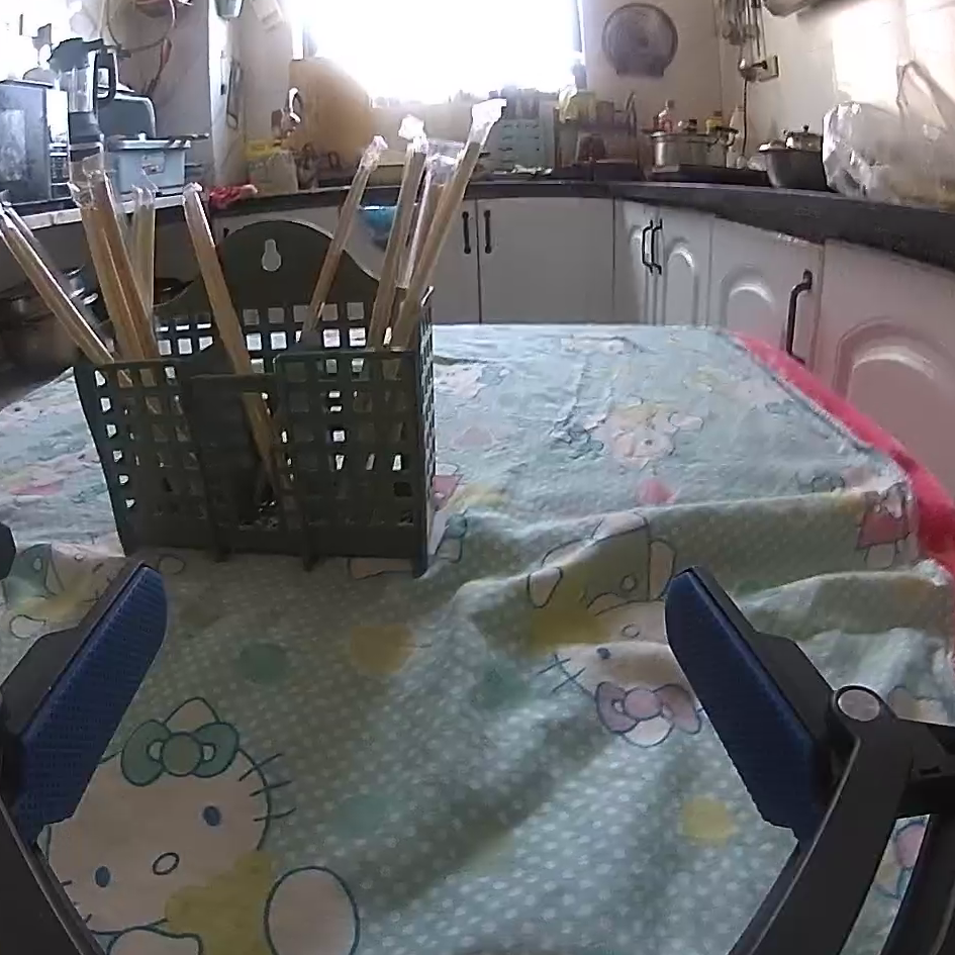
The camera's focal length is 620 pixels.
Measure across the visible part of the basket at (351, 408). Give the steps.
Actual size ≈ 17.6 cm
Edges: (245, 551), (269, 222)
Size in pixels = √((269 − 245)² + (551 − 222)²) = 330 px
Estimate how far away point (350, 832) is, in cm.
15.2
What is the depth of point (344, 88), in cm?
219.8
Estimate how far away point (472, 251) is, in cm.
180.5
